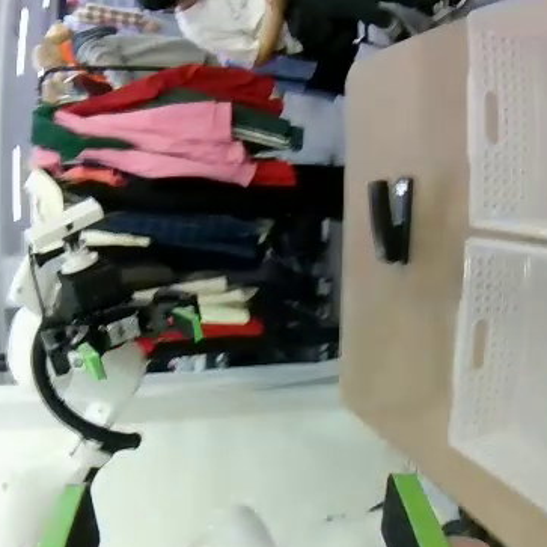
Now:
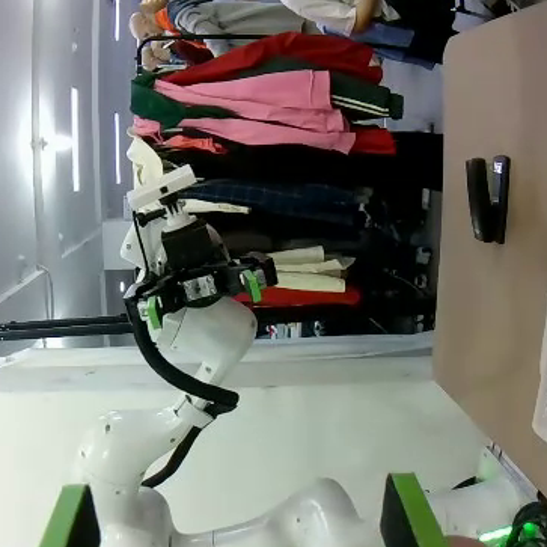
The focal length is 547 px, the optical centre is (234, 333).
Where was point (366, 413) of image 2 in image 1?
[274, 443]
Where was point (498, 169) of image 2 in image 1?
[400, 191]
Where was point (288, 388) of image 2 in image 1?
[193, 421]
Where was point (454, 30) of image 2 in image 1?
[355, 61]
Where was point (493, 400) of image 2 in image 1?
[405, 419]
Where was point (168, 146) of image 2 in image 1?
[67, 179]
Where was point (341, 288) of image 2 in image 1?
[244, 319]
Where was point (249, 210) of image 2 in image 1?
[148, 242]
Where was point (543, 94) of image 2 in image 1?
[448, 112]
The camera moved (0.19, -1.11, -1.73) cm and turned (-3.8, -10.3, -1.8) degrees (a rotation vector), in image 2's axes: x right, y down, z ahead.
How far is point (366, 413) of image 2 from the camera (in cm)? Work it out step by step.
In image 1: (274, 443)
Lens distortion: small
Corrected for the turn = (274, 443) rotated by (3.8, 10.3, 1.8) degrees = (371, 411)
Parallax in x = 371 - 366 = 5 px, too small to triangulate
Depth ≈ 201.0 cm
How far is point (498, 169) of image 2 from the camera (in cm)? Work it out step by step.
In image 1: (400, 191)
Lens distortion: too large to triangulate
Depth ≈ 65.0 cm
